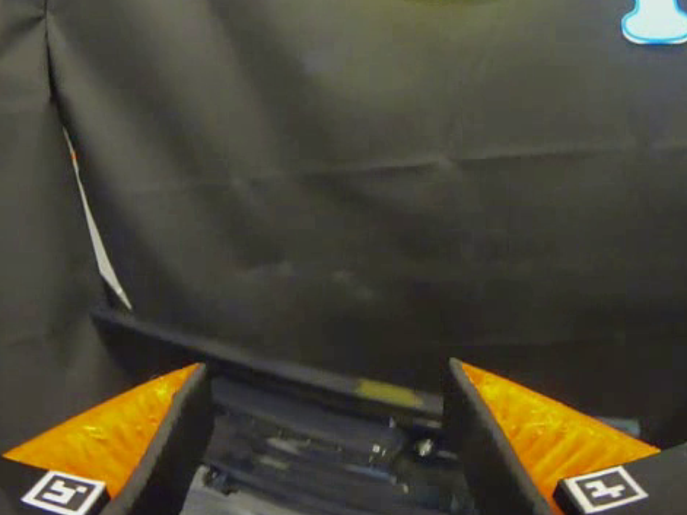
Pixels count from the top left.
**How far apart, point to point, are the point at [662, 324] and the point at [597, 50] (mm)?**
Measured point to point, the point at [662, 324] and the point at [597, 50] are 543 millimetres apart.

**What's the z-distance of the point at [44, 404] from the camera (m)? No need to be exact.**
Along the camera's viewing axis, the point at [44, 404] is 0.65 metres out.

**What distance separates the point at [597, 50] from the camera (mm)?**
Along the camera's viewing axis, the point at [597, 50] is 559 millimetres out.

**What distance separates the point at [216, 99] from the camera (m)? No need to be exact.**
The point at [216, 99] is at a depth of 0.66 metres.

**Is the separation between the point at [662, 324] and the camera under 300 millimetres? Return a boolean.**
false

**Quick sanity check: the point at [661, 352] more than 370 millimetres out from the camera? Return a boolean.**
true

